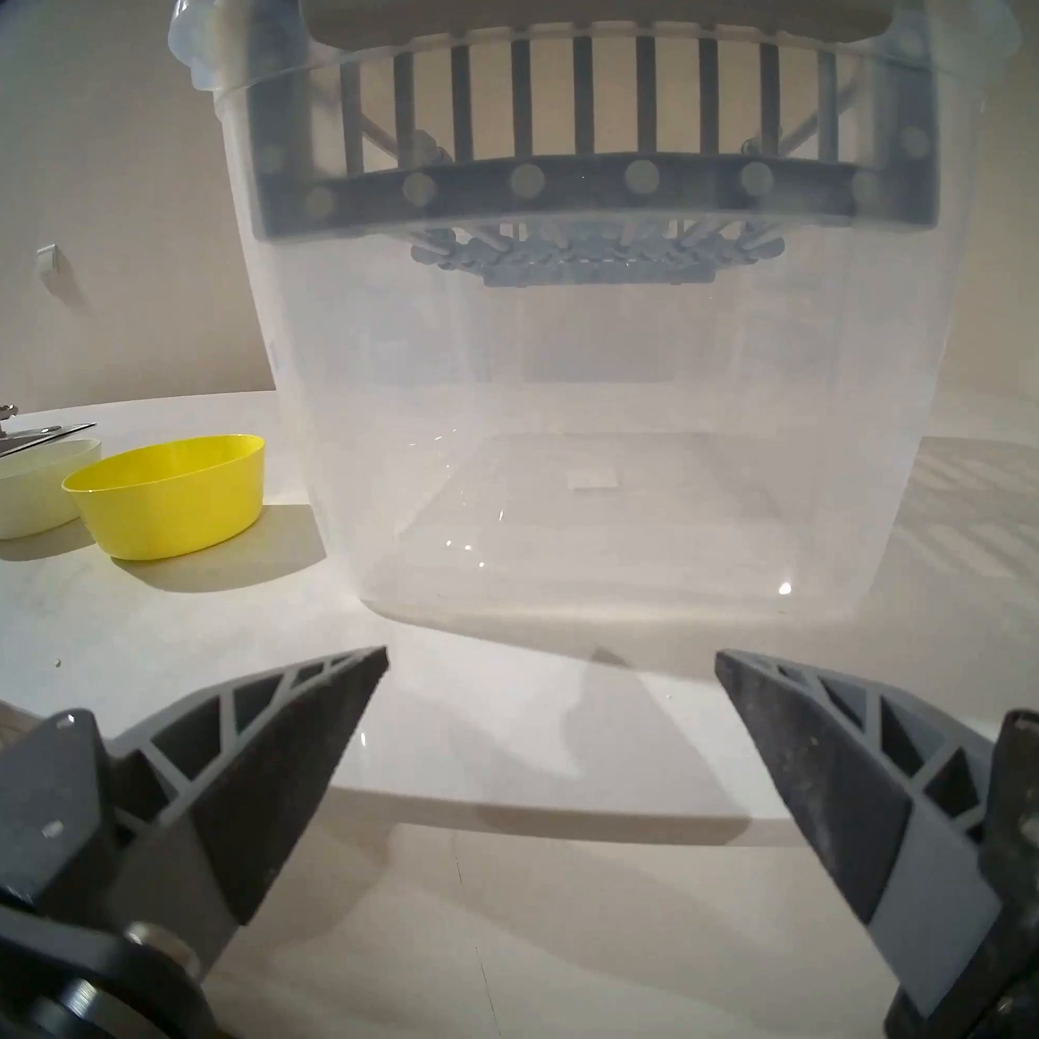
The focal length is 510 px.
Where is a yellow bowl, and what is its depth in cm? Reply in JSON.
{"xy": [170, 498], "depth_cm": 24.0}
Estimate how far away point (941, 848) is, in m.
0.049
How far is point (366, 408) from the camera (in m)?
0.175
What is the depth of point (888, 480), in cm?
17.2
